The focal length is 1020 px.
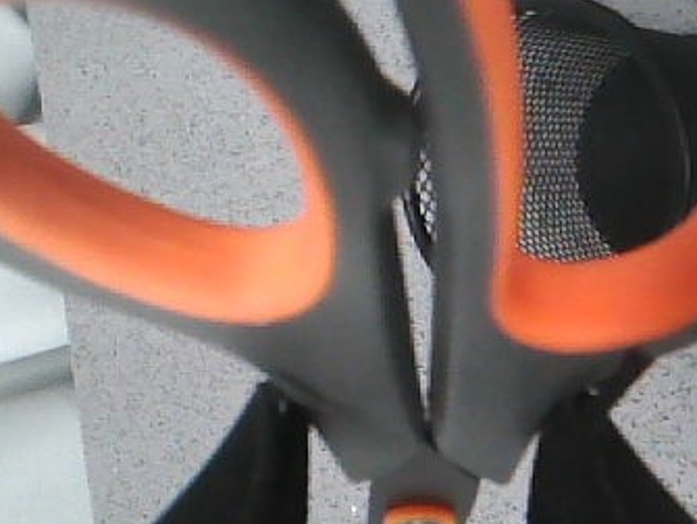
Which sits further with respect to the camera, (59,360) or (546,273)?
(59,360)

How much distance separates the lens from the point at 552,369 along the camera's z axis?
0.10 metres

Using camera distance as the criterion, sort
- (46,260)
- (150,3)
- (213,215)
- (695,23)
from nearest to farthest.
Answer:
(150,3)
(46,260)
(695,23)
(213,215)

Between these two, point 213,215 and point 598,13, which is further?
point 213,215

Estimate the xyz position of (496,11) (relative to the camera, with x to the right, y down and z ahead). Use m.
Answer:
(0.010, -0.018, 0.071)

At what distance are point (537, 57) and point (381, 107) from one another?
0.23 metres

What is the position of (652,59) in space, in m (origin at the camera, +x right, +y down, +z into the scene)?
(0.071, -0.047, 0.233)

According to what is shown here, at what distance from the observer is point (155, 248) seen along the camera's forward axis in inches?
3.73

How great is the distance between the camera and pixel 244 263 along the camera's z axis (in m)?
0.10

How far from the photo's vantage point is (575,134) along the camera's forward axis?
0.35 meters

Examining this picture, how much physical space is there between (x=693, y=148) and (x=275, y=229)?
15.9 centimetres

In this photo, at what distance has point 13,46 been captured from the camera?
62.5 centimetres

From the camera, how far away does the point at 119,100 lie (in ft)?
1.77

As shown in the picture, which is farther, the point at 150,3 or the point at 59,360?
the point at 59,360

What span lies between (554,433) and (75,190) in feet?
0.17

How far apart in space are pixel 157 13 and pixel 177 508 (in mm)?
43

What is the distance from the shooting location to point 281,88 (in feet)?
0.23

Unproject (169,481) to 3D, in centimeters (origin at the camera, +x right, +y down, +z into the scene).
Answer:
(-8.7, 10.7, 53.0)

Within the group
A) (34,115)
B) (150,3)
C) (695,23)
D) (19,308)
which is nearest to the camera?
(150,3)

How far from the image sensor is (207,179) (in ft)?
1.63

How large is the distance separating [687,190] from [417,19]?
0.17 meters

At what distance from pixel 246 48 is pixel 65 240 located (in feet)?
0.10

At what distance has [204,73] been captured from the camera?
492 mm
